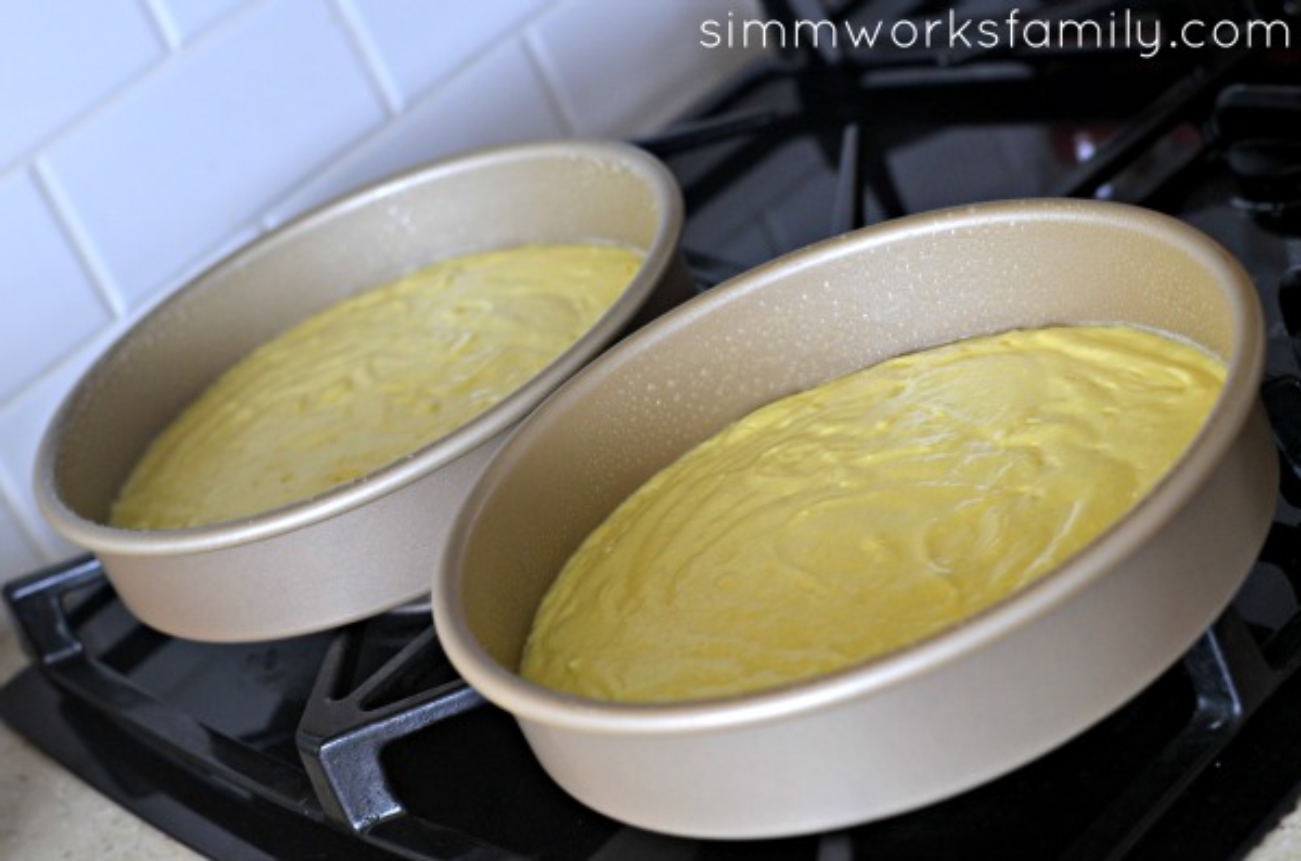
Prompt: depth of the yellow cake batter at <866, 510>
(in inches) Leave out the unit.
Response: 31.7

Prompt: How far is the round cake pan at <939, 675> from where the picture was taken in inches? Leave out the unit.
Response: 26.9

Prompt: What's the distance from my viewpoint to the surface at <1178, 543> in inches? Leave out the unit.
Response: 27.4

